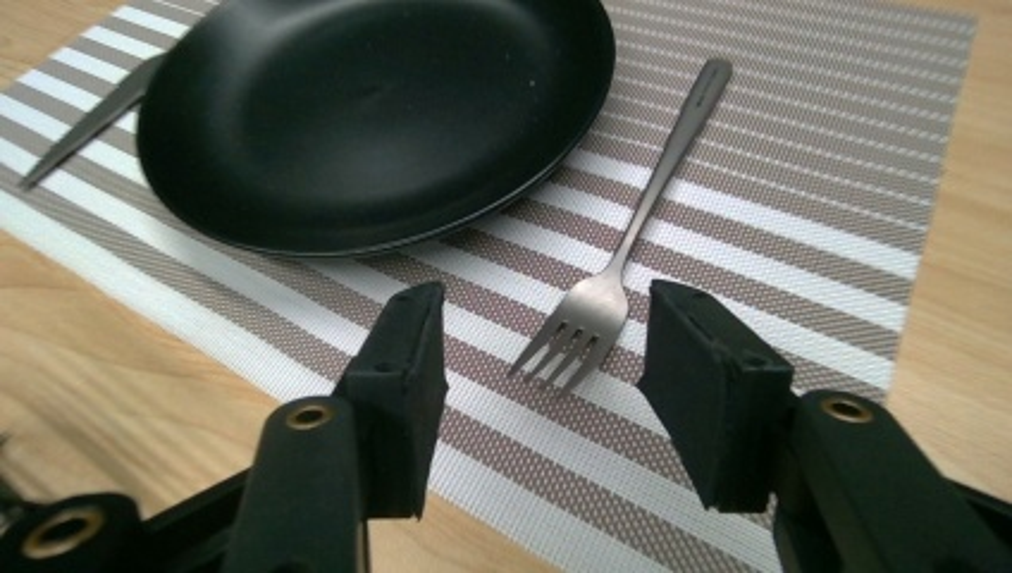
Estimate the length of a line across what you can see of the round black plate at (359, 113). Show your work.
Actual size: about 19.1 cm
Opposite edges: (137, 127), (588, 127)
Size in the image = 588 - 137 = 451 px
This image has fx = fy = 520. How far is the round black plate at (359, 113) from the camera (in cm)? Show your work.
Distance = focal length * actual size / size in the image = 520 * 19.1 / 451 = 22.0 cm
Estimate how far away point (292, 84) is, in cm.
25.4
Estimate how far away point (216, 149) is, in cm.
22.8
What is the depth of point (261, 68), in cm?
25.9
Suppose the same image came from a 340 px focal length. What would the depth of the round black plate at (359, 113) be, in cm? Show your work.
Distance = focal length * actual size / size in the image = 340 * 19.1 / 451 = 14.4 cm
